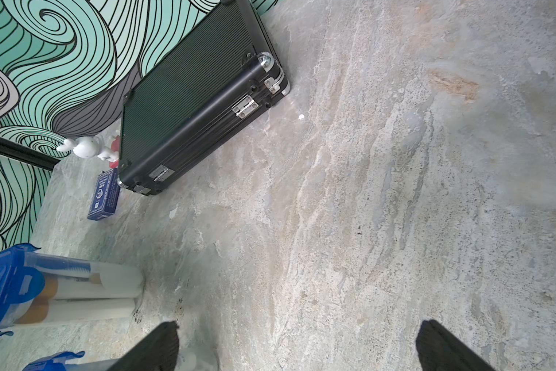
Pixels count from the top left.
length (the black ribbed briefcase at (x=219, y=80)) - 12 inches
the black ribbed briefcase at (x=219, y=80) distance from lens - 13 inches
